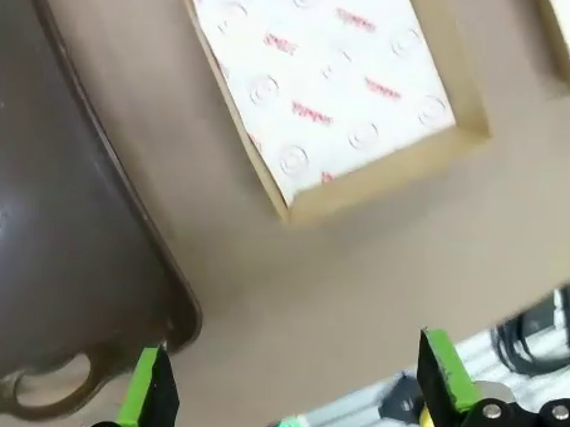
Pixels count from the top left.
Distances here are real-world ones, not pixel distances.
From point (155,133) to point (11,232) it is 121 millimeters.
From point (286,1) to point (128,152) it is 129 millimeters.
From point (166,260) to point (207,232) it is 32 millimeters.
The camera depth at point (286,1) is 245 millimeters.
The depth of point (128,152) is 262 millimeters.
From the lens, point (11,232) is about 266 millimeters away.
